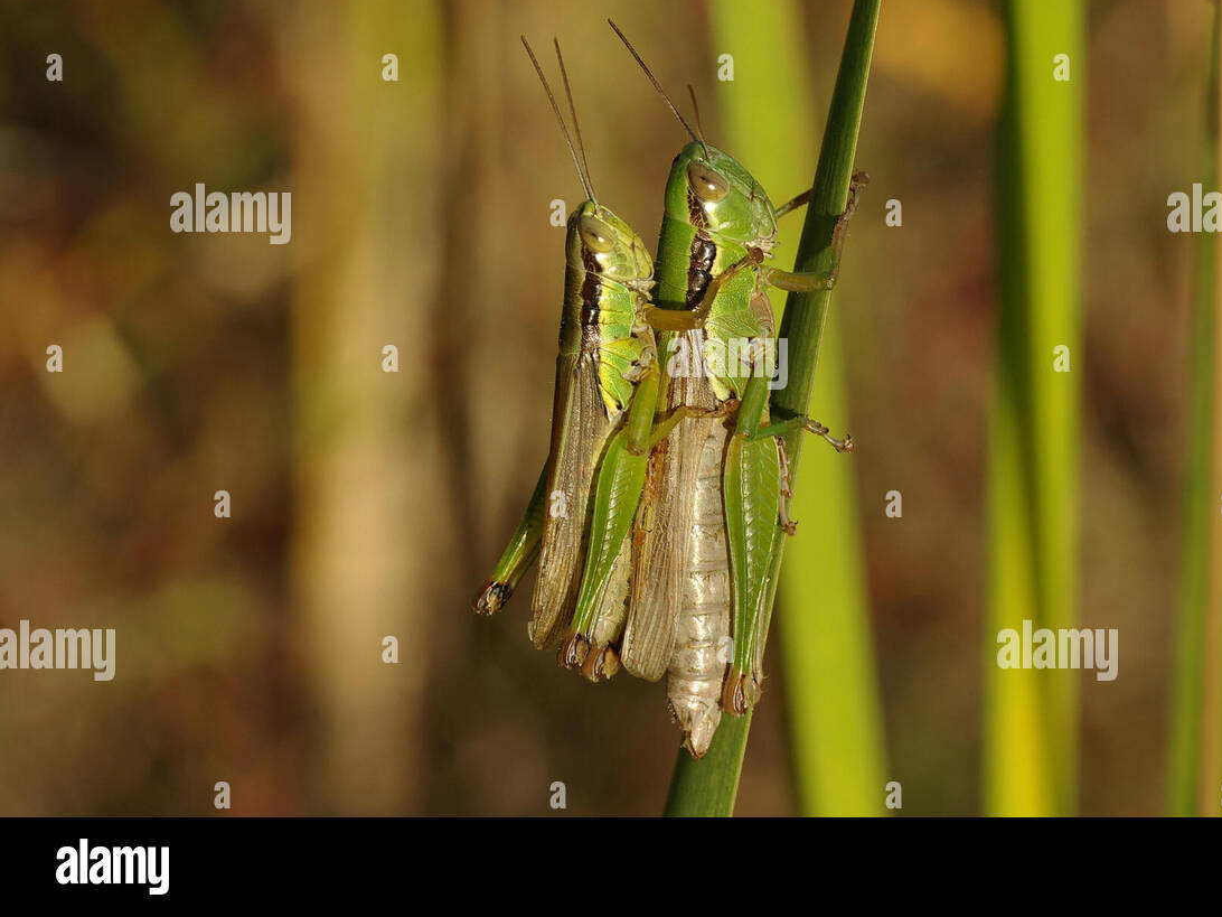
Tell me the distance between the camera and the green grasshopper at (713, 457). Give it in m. 0.056 meters.
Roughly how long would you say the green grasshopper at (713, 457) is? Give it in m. 0.037 meters.
